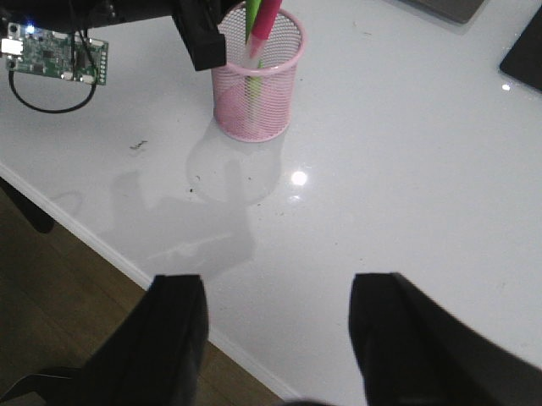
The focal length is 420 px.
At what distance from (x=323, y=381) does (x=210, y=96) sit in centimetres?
30.0

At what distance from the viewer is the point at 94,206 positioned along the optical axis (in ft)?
1.243

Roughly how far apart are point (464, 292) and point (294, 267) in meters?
0.145

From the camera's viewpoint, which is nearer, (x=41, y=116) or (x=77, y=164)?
(x=77, y=164)

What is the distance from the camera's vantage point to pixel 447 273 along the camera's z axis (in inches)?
14.35

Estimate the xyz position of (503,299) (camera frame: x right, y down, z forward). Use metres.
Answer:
(0.198, 0.090, 0.355)

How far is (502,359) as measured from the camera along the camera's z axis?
7.5 cm

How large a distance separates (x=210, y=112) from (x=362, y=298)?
14.49 inches

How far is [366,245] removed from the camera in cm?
37.4

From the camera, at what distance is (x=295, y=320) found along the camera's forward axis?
337mm

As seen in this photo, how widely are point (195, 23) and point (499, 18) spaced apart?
47.6 cm

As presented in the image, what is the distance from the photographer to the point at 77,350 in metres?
1.025

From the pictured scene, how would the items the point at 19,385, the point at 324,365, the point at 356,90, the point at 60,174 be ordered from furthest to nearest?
the point at 19,385 → the point at 356,90 → the point at 60,174 → the point at 324,365

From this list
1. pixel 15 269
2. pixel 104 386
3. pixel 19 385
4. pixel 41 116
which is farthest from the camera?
pixel 15 269

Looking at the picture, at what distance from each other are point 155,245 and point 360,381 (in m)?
0.198

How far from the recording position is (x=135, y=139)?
1.374ft

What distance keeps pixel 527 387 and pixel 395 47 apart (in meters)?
0.501

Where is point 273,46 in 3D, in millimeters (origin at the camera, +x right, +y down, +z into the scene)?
(5, -141, 402)

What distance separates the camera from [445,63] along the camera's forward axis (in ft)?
1.641

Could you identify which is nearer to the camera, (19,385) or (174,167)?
(174,167)

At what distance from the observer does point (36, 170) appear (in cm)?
39.5

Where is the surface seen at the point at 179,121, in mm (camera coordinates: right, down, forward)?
(-93, -75, 434)

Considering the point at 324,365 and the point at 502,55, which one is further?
the point at 502,55
